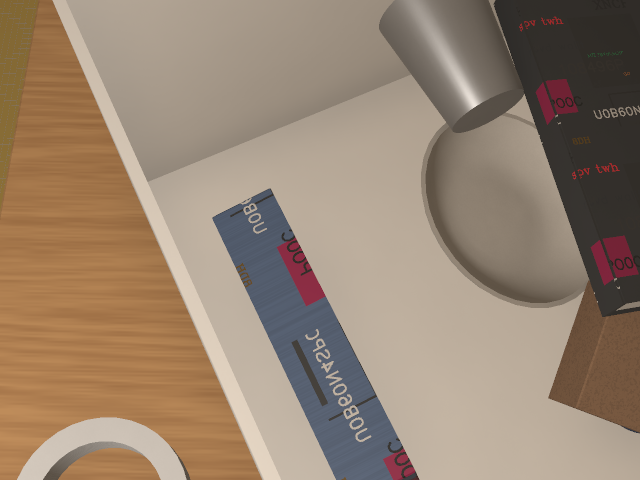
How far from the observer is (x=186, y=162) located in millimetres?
589

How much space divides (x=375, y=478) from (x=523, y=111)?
319 mm

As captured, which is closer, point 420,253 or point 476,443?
point 476,443

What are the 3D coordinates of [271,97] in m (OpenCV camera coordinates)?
(-0.033, -0.098, 0.566)

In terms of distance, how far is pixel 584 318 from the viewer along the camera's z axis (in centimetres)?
47.5

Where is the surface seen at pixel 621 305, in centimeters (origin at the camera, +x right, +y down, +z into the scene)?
(14.8, 3.2, 40.6)

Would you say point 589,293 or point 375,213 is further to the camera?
point 375,213

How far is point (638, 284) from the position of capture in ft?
1.342

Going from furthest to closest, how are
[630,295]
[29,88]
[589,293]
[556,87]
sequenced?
1. [29,88]
2. [589,293]
3. [556,87]
4. [630,295]

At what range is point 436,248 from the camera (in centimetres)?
57.0

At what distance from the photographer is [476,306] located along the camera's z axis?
1.816ft

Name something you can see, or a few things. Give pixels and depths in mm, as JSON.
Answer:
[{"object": "bowl", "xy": [502, 213], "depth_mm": 513}]

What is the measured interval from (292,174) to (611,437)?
10.83 inches

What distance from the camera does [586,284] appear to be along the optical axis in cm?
49.0

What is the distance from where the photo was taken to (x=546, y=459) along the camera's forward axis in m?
0.514

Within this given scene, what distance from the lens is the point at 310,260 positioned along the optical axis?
565 mm

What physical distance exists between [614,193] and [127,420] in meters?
0.309

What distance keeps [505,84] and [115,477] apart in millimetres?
331
